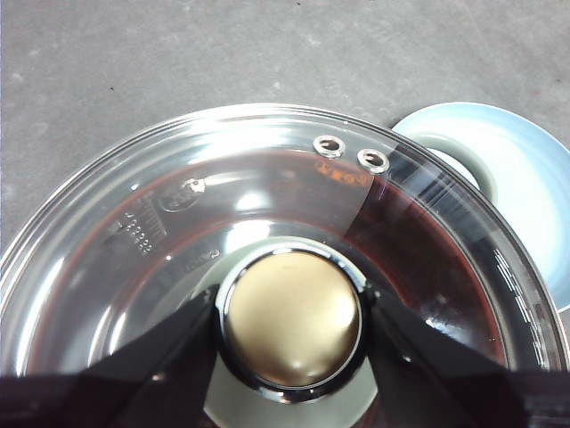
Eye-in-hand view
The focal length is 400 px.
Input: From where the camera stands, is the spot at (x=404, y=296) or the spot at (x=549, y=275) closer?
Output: The spot at (x=404, y=296)
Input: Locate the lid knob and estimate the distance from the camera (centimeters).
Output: (x=291, y=317), 11.0 cm
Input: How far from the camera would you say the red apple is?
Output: No red apple visible
